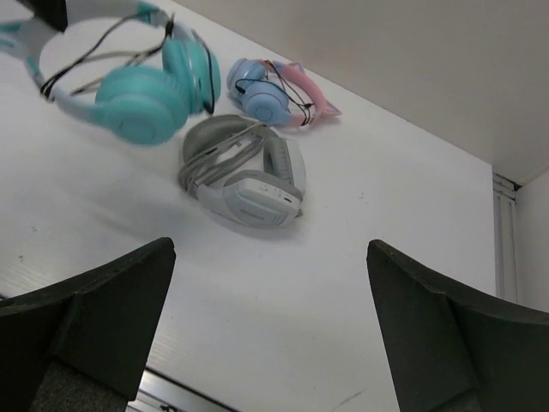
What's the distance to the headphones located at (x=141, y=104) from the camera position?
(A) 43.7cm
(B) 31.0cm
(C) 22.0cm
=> (B) 31.0cm
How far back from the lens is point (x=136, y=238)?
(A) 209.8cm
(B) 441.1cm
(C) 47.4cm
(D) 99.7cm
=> (C) 47.4cm
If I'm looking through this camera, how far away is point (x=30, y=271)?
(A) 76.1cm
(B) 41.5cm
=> (B) 41.5cm
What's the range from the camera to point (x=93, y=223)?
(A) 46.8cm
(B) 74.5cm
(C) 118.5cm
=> (A) 46.8cm
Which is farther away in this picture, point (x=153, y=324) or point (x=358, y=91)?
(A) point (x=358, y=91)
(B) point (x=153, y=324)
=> (A) point (x=358, y=91)
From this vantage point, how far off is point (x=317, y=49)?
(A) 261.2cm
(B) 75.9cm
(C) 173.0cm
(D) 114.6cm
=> (B) 75.9cm
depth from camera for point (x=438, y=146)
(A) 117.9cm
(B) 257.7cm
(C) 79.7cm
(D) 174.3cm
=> (C) 79.7cm
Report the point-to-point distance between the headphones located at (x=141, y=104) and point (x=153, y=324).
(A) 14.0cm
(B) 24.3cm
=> (B) 24.3cm
